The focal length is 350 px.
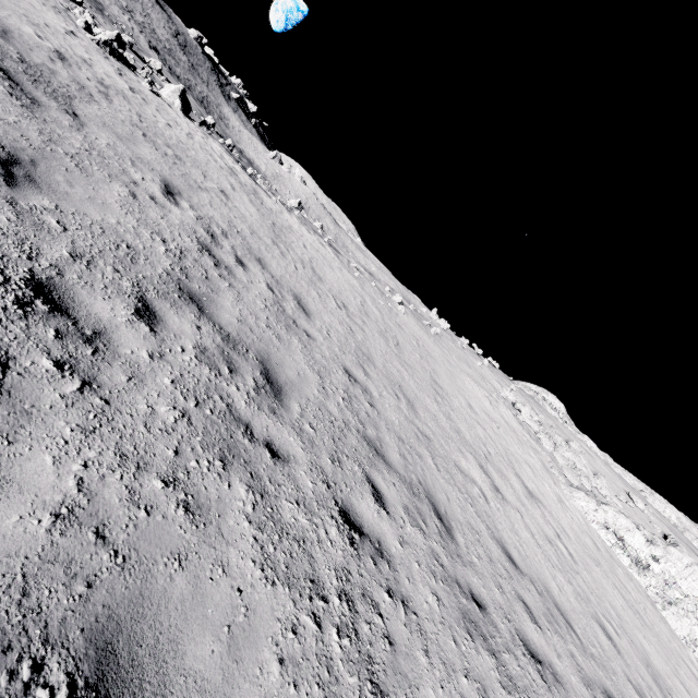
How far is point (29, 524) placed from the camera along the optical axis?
2.05 metres

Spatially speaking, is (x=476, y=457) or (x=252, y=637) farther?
(x=476, y=457)

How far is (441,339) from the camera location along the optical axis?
2177cm

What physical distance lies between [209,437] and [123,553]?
54.9 inches

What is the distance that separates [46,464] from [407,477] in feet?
18.5

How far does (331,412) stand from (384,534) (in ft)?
7.05

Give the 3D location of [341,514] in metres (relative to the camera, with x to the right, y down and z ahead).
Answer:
(-0.09, 2.10, 4.43)

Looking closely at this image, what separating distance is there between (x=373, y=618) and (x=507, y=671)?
2.75 m

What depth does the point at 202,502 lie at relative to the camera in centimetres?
304

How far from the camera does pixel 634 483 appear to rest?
27.9 meters

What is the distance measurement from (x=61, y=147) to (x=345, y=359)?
652 cm

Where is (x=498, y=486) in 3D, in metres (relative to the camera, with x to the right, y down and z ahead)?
(4.57, 4.20, 10.63)

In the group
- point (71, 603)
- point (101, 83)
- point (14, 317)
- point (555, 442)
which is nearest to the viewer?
point (71, 603)

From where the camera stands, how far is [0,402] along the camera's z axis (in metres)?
2.37

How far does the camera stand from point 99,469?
2.57 metres

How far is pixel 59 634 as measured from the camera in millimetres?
1831

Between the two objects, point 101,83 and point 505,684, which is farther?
point 101,83

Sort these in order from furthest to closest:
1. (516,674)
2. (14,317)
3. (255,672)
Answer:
(516,674) > (14,317) > (255,672)

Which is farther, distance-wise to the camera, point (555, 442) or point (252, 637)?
point (555, 442)

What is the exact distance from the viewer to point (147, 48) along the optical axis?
167 ft

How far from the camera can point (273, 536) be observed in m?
3.38

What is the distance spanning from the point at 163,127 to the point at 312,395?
12.0 metres

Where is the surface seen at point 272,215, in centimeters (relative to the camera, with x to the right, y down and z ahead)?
(-328, -569, 1487)
